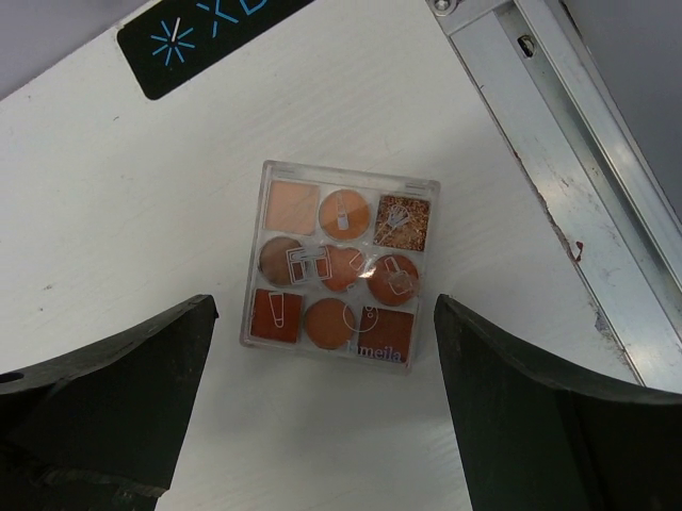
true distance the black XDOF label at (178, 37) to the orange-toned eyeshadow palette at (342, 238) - 11 centimeters
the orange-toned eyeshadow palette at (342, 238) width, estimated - 7 centimeters
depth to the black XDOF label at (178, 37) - 17 centimeters
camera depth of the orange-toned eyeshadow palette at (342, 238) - 16 centimeters
